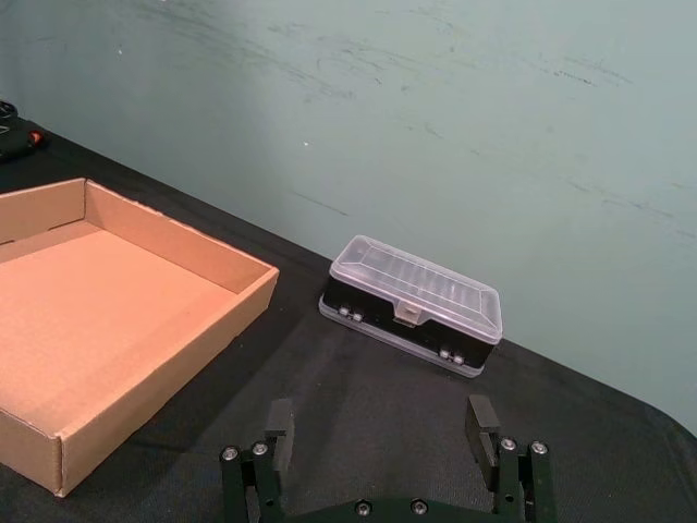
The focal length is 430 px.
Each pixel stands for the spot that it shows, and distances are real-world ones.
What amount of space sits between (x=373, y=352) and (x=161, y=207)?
0.906 feet

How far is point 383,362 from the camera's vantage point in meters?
0.355

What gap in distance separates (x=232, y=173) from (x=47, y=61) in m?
0.455

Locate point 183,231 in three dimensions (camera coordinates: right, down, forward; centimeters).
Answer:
(-13.9, -2.6, 36.3)

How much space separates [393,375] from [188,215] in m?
0.279

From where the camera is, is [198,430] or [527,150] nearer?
[198,430]

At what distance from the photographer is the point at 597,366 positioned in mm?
686

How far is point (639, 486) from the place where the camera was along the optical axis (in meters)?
0.323

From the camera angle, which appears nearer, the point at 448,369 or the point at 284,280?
the point at 448,369

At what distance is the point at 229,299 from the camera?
361mm

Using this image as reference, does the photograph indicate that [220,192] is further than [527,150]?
Yes

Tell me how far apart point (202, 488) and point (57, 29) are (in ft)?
3.109

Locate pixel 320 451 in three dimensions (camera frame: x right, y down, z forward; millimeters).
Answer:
(-16, 116, 261)

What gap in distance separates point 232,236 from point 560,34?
1.607 feet

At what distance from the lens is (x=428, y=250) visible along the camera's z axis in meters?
0.716

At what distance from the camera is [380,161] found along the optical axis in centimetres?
68.9

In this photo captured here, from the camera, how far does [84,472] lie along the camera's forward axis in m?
0.200

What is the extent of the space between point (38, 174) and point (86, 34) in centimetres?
51.7

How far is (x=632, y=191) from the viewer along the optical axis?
0.583 m

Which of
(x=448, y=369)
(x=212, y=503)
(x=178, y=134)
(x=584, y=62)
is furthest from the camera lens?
(x=178, y=134)

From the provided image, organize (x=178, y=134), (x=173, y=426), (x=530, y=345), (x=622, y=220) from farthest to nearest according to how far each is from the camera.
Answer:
(x=178, y=134)
(x=530, y=345)
(x=622, y=220)
(x=173, y=426)

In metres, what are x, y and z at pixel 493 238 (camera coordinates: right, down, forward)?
(0.229, -0.038, 0.670)

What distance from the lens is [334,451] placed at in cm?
26.5
